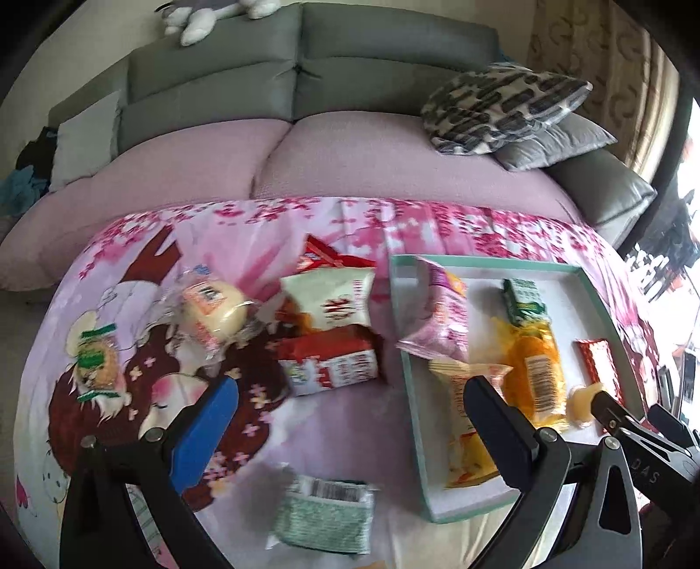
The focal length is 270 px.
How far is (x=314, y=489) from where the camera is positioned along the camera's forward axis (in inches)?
5.40

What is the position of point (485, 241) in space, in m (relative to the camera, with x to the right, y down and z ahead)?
(0.187, -0.082, 0.329)

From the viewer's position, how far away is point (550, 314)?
0.838 feet

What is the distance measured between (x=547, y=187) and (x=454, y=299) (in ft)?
1.729

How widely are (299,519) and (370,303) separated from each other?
194 mm

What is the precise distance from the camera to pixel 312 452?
17.5cm

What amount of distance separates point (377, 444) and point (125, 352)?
0.255m

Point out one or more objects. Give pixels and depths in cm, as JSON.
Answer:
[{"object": "tray", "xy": [481, 261], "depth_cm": 26.5}]

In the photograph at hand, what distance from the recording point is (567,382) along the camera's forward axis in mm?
202

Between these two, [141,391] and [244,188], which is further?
[244,188]

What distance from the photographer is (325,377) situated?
186 mm

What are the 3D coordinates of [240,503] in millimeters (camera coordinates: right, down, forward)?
(-79, 148, 144)

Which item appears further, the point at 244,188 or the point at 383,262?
the point at 244,188

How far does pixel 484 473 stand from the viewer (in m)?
0.135

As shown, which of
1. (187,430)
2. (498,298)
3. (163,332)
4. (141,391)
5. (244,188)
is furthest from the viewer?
(244,188)

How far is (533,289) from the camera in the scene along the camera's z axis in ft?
0.797

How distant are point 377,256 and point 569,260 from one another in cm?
33.1

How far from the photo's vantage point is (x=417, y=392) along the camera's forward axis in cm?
20.3
